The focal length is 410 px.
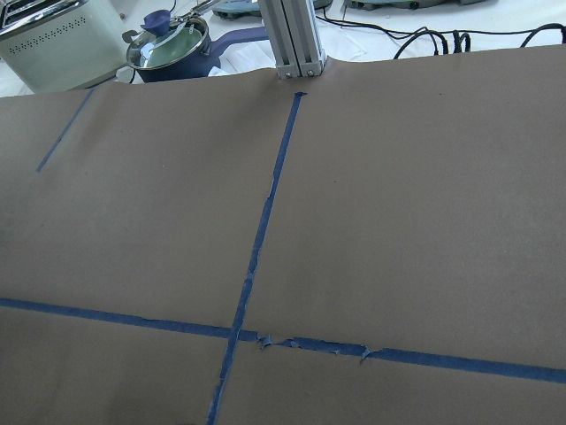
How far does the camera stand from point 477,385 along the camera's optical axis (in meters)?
0.314

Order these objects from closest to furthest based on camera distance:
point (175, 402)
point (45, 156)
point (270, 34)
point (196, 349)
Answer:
1. point (175, 402)
2. point (196, 349)
3. point (270, 34)
4. point (45, 156)

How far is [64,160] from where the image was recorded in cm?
63.3

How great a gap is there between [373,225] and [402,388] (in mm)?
158

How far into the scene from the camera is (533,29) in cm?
65.6

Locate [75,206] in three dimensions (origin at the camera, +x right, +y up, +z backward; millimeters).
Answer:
(-287, 6, -563)

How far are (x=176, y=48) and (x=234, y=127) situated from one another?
0.273 meters

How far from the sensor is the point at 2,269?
53.0cm

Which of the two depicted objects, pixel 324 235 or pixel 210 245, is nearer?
pixel 324 235

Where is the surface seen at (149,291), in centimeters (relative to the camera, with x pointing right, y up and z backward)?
(-14.6, -8.8, -44.7)

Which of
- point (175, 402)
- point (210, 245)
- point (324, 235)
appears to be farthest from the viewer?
point (210, 245)

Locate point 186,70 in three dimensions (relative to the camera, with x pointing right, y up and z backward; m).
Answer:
(-0.180, 0.259, -0.752)

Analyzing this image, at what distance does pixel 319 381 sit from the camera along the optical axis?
0.346m

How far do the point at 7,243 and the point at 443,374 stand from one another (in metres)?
0.562

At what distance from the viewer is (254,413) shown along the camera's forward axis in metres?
0.346

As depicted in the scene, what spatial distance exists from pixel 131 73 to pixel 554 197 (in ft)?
2.559

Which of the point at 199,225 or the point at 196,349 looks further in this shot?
the point at 199,225

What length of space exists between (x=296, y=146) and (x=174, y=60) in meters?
0.353

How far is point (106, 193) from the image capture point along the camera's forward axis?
56.2cm

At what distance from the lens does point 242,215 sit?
0.474m

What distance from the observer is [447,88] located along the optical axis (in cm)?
50.4

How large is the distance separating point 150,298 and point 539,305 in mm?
370
